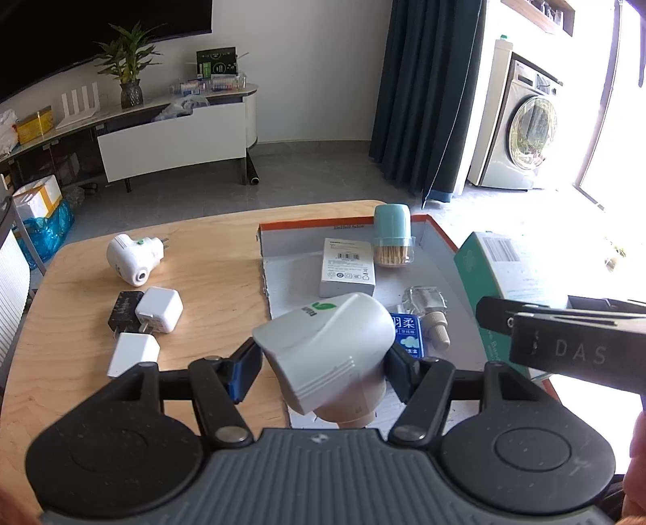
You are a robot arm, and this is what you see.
The camera sees the teal toothpick holder @ (393,234) at a depth of 34.4 centimeters.
Judging by eye, the orange-rimmed tray @ (437,234) is 37.7 centimeters from the camera.
From the viewpoint of this photo, the white carton @ (348,266) is 33.4 centimeters away.
Judging by eye, the blue floss box @ (408,329) is 26.5 centimeters from the camera.
